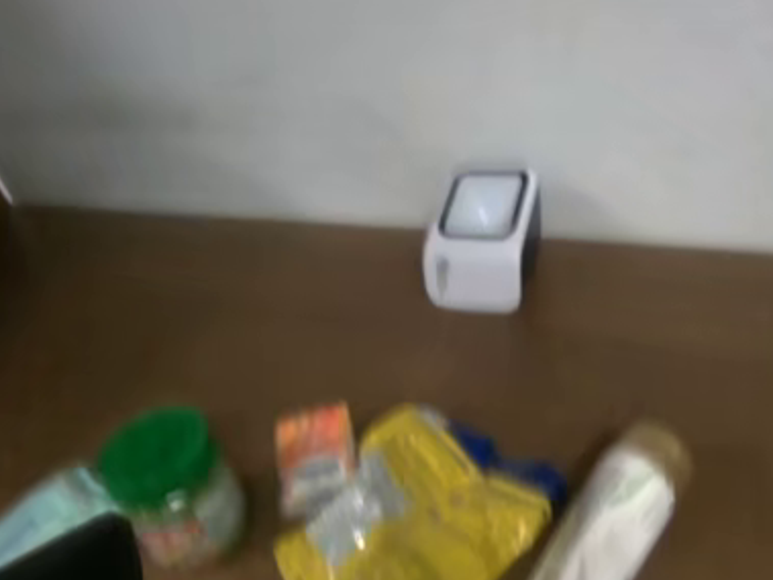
Q: Which side edge of the image does the white tube fail to be nearer to than the yellow packet at pixel (421,534), right or left?
A: left
Q: Someone faces the lens and wants the yellow packet at pixel (421,534). Starting from the white tube, which way should they reach, their left or right?
A: right
Q: If x were measured rightward from the left edge, which of the green lid and the image centre would have the higher x, the object or the centre?
A: the centre
